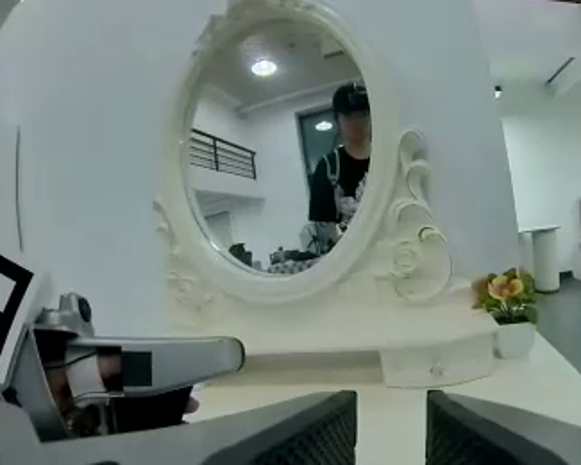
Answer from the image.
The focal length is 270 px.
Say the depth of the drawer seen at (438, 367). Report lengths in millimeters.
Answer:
309
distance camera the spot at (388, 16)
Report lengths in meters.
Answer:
0.450
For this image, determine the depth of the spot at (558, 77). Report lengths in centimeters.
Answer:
189.6
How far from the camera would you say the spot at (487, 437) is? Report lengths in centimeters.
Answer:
4.7
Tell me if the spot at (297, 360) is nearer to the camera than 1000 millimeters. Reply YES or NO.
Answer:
YES
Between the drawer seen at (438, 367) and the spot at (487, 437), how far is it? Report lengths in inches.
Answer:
13.0
